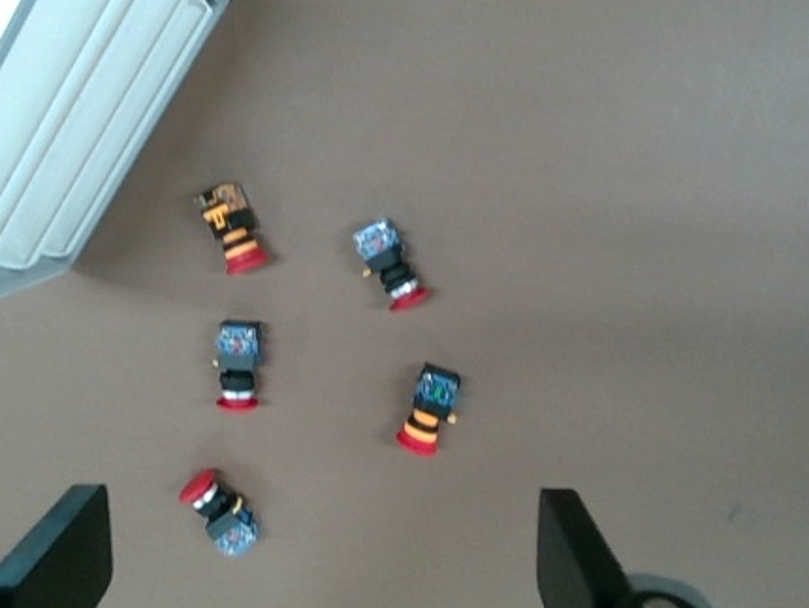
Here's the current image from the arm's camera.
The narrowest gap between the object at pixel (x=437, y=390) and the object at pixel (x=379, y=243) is 5.6 cm.
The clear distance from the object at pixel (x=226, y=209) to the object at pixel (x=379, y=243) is 7.5 cm.
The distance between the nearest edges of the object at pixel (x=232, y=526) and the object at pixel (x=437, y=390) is 15.9 cm.
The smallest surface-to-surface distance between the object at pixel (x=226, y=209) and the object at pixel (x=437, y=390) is 16.7 cm.
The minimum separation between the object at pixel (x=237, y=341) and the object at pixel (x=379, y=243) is 10.5 cm.
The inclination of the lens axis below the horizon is 78 degrees.
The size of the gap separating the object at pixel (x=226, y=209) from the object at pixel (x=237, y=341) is 4.5 cm.
